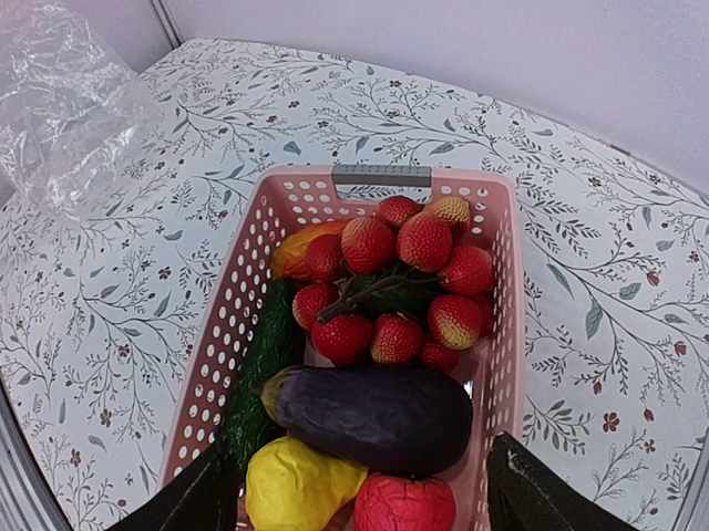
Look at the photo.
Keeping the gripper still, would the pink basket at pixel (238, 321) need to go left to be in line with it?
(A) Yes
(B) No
B
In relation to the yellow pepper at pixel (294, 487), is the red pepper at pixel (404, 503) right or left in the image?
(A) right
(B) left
A
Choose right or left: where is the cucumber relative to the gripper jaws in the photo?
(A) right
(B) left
B
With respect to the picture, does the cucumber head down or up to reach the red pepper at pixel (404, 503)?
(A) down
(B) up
A
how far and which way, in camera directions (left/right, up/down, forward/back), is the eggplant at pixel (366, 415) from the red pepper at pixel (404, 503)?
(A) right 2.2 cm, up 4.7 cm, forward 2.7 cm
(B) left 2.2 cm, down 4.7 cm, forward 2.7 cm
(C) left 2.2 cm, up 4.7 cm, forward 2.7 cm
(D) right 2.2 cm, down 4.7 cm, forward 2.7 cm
C
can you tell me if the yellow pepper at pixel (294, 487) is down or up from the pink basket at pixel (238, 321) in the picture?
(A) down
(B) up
A
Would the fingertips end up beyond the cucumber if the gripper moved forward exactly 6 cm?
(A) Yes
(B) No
B
